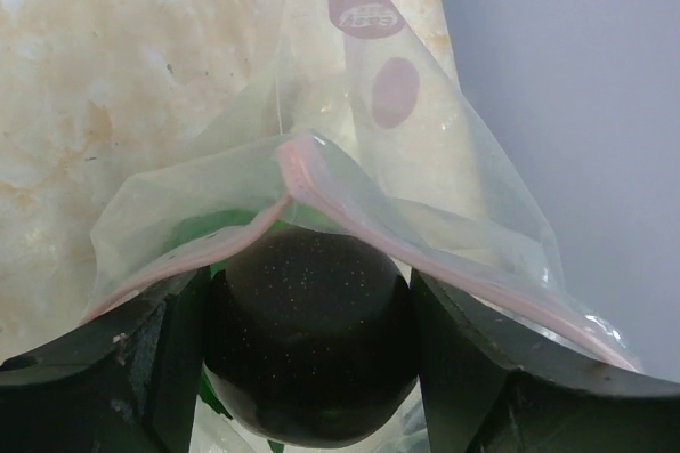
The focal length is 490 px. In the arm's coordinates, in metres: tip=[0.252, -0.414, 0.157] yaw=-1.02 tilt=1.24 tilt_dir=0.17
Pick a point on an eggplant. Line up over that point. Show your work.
Eggplant: at (312, 330)
Where the gripper would land: (308, 274)
Gap right in the image ≈ -0.022 m
Gap up in the image ≈ -0.016 m
Image right, in the arm's axes = (cos(yaw), sin(yaw)) = (cos(-1.02), sin(-1.02)) = (0.523, -0.852)
Image up, in the arm's axes = (-sin(yaw), cos(yaw)) = (0.852, 0.523)
Move = gap right × image right + gap up × image up = -0.022 × (0.523, -0.852) + (-0.016) × (0.852, 0.523) = (-0.025, 0.010) m
New position = tip + move = (0.252, -0.414) + (-0.025, 0.010) = (0.227, -0.404) m
Length of the move = √((-0.025)² + 0.010²) = 0.027 m
Lined up to begin with (within 0.02 m)? 0.027 ≥ 0.02, so no
